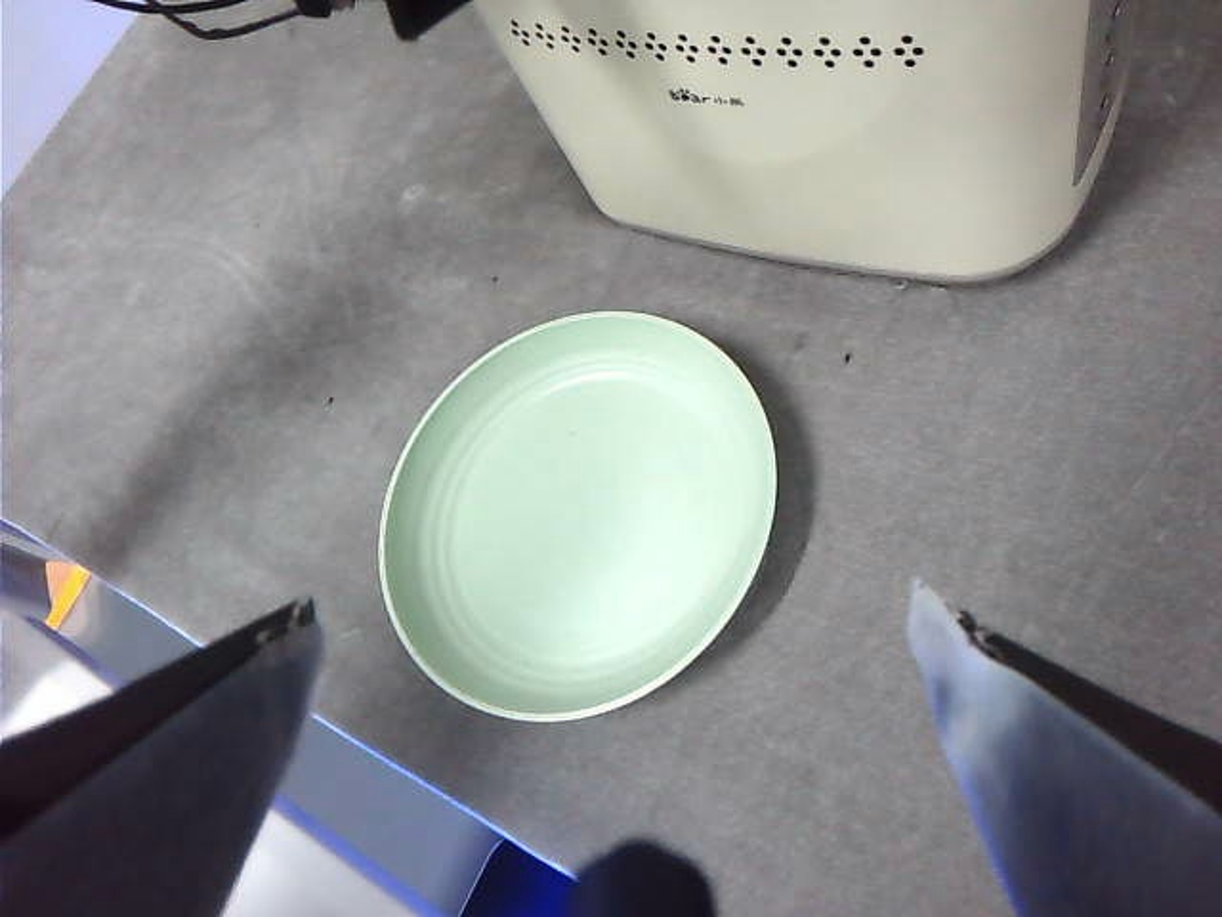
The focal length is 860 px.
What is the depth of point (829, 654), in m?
0.349
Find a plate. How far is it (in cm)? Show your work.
Location: (579, 507)
Endpoints: (423, 670), (733, 361)
Size in pixels = sqrt((733 - 423)**2 + (670 - 361)**2) = 438 px
Real size ~ 19.6 cm
Distance = focal length * real size / size in pixels = 860 * 19.6 / 438 = 38.5 cm
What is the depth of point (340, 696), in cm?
42.6
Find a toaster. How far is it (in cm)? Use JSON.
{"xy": [905, 138], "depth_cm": 30.7}
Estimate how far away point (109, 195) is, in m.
0.695
